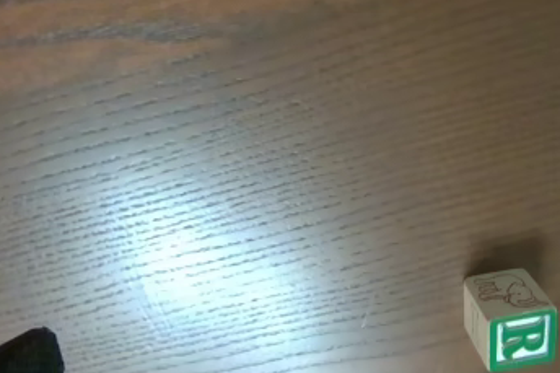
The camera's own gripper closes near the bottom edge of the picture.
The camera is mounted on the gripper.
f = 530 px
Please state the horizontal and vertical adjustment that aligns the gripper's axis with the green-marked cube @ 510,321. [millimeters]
83 millimeters right, 76 millimeters down

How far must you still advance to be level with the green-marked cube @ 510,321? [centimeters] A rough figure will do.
10 centimeters

